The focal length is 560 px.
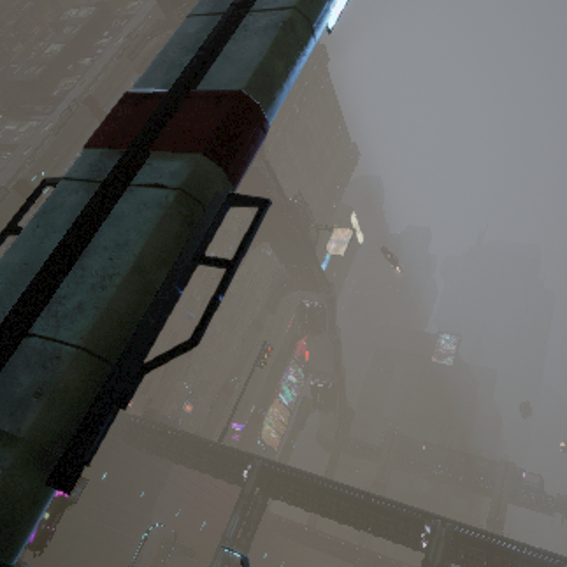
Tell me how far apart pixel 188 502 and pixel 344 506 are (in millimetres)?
24653

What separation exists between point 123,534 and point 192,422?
25574 millimetres

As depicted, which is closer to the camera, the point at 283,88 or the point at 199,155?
the point at 199,155

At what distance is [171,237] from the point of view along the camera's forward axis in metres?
6.10

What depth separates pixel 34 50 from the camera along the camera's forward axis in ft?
195

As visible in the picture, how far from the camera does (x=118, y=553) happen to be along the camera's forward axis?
49307 mm

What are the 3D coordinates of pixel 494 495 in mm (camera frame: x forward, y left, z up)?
(76017, -28985, -29015)

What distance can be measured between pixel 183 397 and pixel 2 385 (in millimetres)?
69343

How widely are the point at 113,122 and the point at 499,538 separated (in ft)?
114

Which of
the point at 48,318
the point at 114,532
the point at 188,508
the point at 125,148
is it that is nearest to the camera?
the point at 48,318

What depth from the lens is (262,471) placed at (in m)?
41.0

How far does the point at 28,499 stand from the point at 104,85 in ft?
151

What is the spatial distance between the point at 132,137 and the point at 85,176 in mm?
752

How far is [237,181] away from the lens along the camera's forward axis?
6864 millimetres

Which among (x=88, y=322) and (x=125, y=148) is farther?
(x=125, y=148)

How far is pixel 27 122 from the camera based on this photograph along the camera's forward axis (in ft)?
168

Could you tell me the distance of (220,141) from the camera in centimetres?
662

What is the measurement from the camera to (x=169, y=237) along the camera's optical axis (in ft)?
20.0

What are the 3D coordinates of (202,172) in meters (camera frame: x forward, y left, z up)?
(6.46, 0.91, 1.27)

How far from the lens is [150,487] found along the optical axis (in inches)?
2042

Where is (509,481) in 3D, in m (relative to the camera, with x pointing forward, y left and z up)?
(76.20, -31.29, -27.23)

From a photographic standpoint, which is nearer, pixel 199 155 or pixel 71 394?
pixel 71 394

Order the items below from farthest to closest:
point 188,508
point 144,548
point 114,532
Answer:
point 188,508, point 144,548, point 114,532
